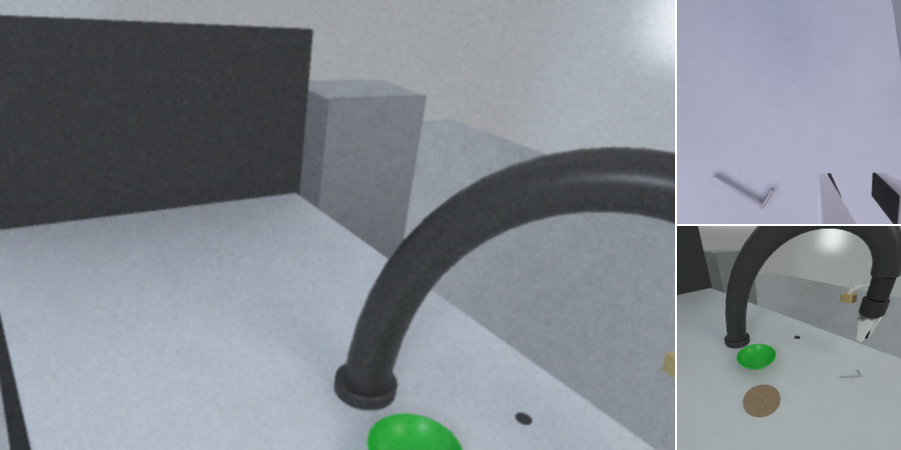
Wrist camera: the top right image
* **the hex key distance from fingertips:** 12.2 cm
